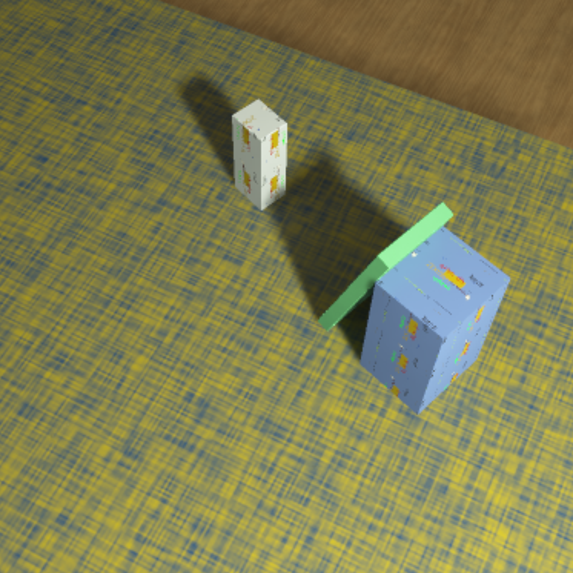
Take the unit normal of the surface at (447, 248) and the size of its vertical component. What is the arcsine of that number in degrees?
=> 90°
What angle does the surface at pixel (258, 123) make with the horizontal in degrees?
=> 1°
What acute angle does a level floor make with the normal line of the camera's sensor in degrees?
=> 56°
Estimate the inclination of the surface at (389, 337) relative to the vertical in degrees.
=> 0°
